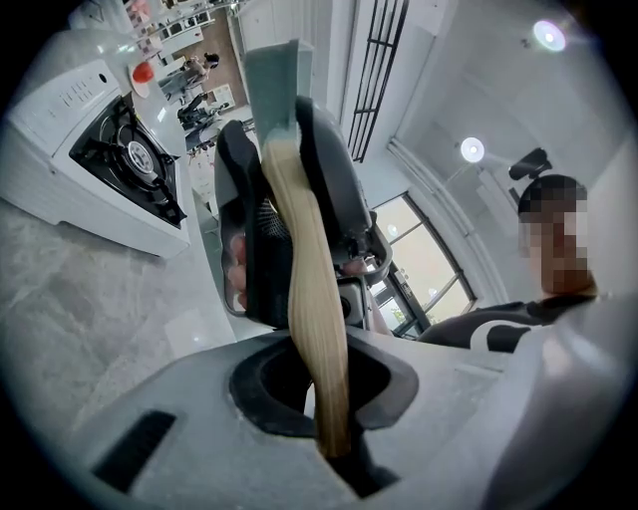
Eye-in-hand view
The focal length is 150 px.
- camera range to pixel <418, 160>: 122.3in.
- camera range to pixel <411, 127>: 110.8in.
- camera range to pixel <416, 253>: 127.7in.
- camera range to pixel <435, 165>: 117.5in.
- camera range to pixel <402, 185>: 137.5in.
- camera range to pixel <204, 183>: 104.2in.
